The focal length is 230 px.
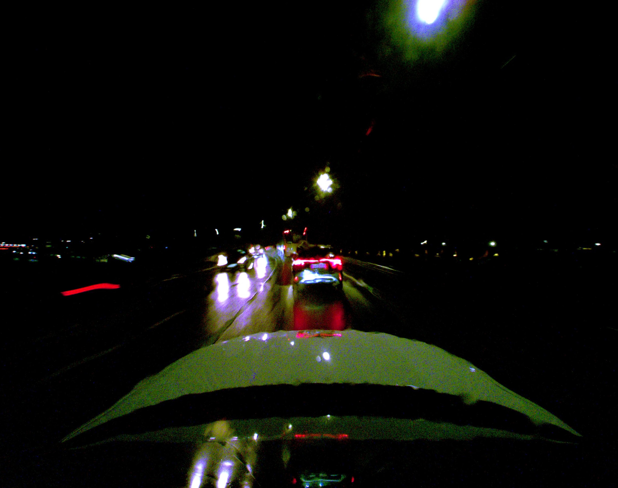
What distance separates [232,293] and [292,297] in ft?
7.09

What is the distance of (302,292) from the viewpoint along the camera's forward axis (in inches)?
262

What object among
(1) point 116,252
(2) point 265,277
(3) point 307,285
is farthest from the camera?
(1) point 116,252

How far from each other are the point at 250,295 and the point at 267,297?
0.66 m

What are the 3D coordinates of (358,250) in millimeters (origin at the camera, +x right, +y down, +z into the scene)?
(4302, 726, 21815)

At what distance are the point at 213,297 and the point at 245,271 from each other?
8.75m

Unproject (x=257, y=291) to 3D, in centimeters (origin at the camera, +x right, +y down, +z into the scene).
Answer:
(-186, 160, 771)

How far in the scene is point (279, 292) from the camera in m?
7.36

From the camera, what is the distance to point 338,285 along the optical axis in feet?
22.9

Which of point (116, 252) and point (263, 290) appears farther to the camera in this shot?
point (116, 252)

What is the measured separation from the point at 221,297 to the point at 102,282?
9.34 ft

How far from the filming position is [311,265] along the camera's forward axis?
22.7 ft

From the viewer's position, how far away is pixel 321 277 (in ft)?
22.5

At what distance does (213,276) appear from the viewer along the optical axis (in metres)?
11.9

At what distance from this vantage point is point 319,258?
6973mm

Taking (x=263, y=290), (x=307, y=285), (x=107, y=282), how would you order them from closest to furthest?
(x=107, y=282) → (x=307, y=285) → (x=263, y=290)

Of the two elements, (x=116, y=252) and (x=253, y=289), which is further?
(x=116, y=252)

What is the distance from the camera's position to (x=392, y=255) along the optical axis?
47.7ft

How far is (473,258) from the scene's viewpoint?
7.88 meters

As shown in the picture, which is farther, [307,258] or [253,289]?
[253,289]

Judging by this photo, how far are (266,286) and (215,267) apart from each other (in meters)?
9.87

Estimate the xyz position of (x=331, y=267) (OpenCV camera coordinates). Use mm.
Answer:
(530, 734, 6956)

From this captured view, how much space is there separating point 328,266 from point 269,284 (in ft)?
10.2
